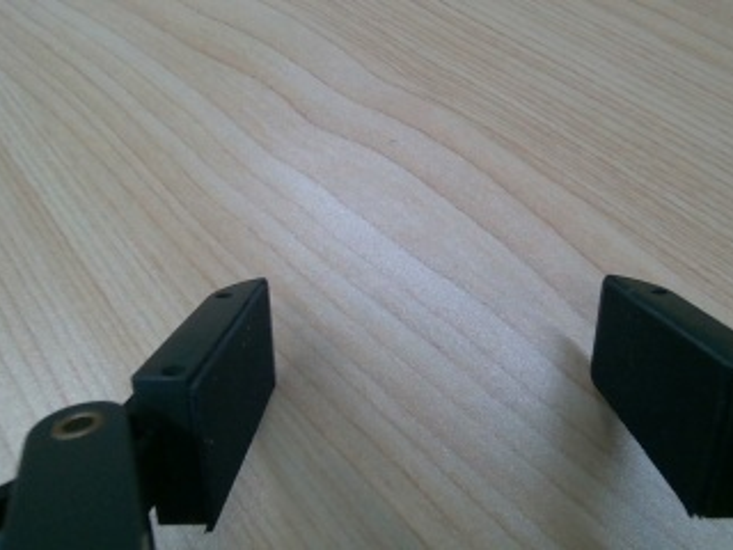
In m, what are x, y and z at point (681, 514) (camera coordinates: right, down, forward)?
(0.060, 0.045, 0.090)

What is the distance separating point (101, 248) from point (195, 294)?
28 millimetres

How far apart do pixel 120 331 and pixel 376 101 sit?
3.63 inches

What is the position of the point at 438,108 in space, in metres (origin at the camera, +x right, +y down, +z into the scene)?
(0.021, -0.049, 0.145)

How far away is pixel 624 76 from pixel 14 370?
180 millimetres

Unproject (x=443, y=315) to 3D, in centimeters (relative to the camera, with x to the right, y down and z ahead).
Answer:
(1.7, 0.9, 11.2)

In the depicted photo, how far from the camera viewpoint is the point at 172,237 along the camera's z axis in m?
0.125

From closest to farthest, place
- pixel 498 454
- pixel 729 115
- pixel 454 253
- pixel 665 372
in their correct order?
pixel 665 372
pixel 498 454
pixel 454 253
pixel 729 115

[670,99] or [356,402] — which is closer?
[356,402]

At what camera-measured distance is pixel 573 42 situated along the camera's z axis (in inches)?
6.24

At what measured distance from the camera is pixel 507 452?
9.7cm

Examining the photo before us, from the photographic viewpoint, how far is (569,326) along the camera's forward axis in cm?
11.0

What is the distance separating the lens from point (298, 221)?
12.6cm

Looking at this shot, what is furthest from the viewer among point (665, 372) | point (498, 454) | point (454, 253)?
point (454, 253)

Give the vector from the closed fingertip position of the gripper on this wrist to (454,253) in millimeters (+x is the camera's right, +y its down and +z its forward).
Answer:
(7, -14, 9)

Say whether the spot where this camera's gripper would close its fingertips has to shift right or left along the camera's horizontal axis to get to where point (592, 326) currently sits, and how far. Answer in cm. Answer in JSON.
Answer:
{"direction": "right", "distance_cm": 3.7}

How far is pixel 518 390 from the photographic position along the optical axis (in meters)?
0.103

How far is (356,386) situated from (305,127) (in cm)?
7.7

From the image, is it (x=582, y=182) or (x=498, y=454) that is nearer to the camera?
(x=498, y=454)

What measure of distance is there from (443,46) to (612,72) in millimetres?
54

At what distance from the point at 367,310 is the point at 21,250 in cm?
8.6

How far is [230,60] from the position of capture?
15.7 centimetres

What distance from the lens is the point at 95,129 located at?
0.471 feet

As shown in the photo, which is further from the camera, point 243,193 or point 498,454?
point 243,193

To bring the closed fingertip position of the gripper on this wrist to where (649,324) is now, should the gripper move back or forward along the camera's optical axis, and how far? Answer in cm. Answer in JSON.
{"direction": "back", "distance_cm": 3.7}

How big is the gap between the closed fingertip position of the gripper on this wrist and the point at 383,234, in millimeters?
24

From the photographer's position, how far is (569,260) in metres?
0.119
